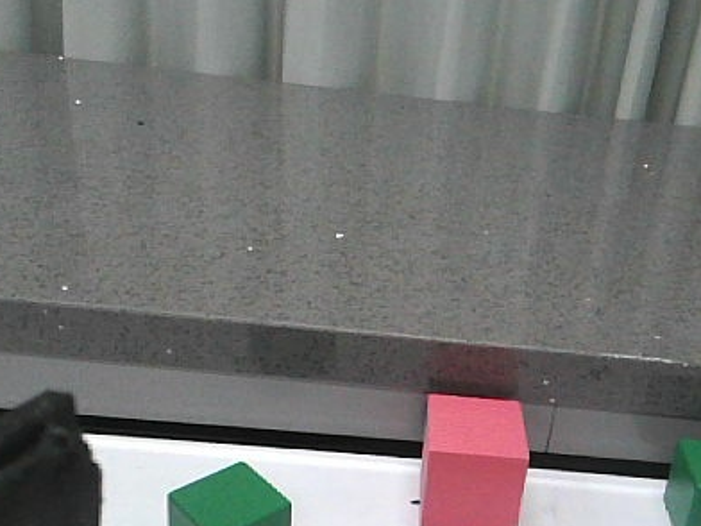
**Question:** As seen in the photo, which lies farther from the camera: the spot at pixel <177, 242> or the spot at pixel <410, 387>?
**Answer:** The spot at pixel <177, 242>.

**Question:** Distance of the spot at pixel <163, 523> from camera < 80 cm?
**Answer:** Yes.

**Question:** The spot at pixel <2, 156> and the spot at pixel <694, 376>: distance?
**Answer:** Approx. 60.5 cm.

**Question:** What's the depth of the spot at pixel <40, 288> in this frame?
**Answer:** Approx. 58.5 cm.

